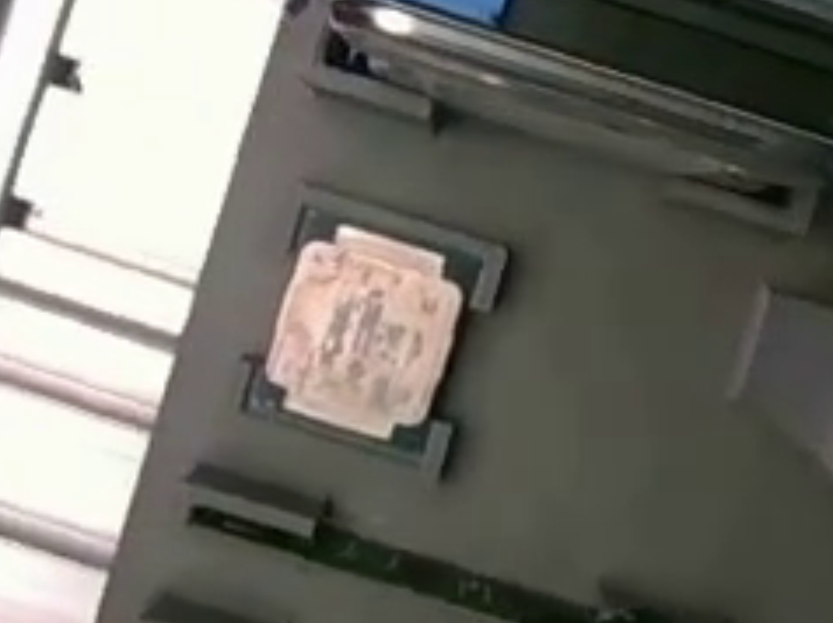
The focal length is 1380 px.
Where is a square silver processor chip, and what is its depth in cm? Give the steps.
Position in the image: (369, 309)
Opposite edges: (336, 424), (393, 240)
Apparent size = √((393 - 336)² + (424 - 240)²) = 193 px
Actual size ≈ 4.8 cm
Depth = focal length · actual size / apparent size = 1380 · 4.8 / 193 = 34.3 cm
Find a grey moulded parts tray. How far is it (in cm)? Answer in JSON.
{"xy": [323, 572], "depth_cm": 36.1}
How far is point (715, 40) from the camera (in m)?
0.214
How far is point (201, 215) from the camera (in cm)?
36.7
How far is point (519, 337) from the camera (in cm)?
36.0
